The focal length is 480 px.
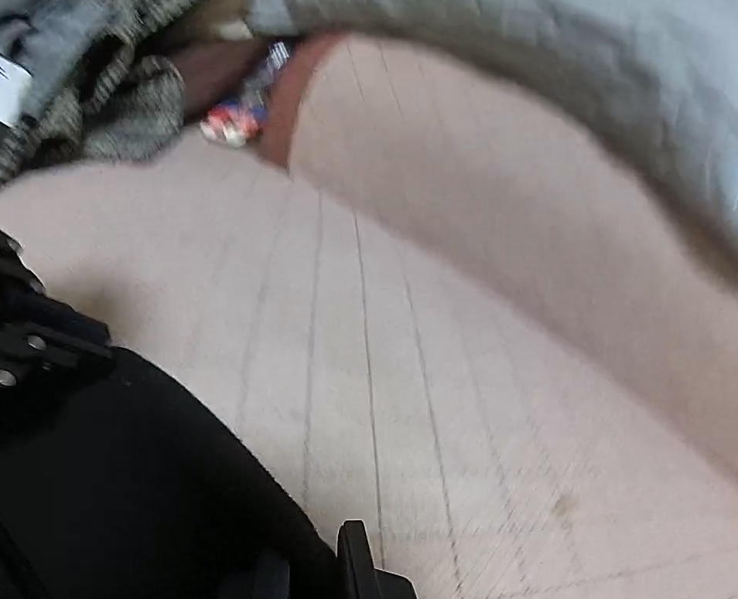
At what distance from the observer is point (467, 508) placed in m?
0.20

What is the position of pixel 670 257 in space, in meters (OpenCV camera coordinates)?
(0.230, -0.045, 0.312)

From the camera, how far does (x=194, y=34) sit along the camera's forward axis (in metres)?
0.50

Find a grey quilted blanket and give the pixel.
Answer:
(574, 19)

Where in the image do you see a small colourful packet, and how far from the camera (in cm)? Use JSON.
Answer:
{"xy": [236, 112], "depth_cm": 55.1}

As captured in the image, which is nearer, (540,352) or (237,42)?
(540,352)

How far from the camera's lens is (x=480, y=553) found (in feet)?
0.61

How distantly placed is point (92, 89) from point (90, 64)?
0.03m

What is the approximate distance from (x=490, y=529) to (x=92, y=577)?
172 mm

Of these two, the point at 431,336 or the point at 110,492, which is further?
the point at 431,336

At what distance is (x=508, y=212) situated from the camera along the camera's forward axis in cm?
38.5

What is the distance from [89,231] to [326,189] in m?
0.24

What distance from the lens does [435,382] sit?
0.898ft

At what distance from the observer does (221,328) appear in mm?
265

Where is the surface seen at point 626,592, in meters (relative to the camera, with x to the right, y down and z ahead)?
(0.138, 0.135, 0.181)

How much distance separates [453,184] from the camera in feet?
1.34

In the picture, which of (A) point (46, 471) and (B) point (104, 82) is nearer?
(A) point (46, 471)

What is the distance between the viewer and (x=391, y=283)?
1.157 ft

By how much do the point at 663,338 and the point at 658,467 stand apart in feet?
0.33
